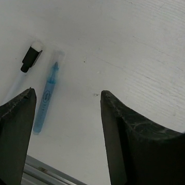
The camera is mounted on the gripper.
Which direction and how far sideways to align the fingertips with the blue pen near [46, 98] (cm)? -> left: 2.9cm
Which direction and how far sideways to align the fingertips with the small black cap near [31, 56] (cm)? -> left: 4.5cm
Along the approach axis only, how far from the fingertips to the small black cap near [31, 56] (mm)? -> 78mm
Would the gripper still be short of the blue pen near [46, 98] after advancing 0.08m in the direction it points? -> no
